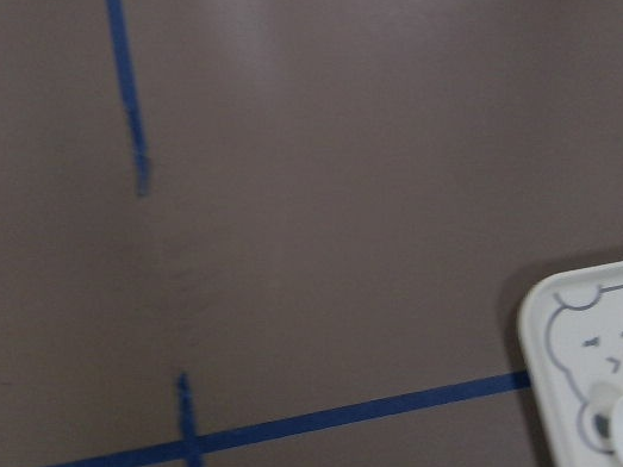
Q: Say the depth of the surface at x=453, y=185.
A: 34.9 cm.
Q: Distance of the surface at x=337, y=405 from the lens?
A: 32.3 cm.
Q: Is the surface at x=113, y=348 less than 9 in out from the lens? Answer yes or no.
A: No.
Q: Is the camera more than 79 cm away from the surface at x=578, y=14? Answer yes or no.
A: No.
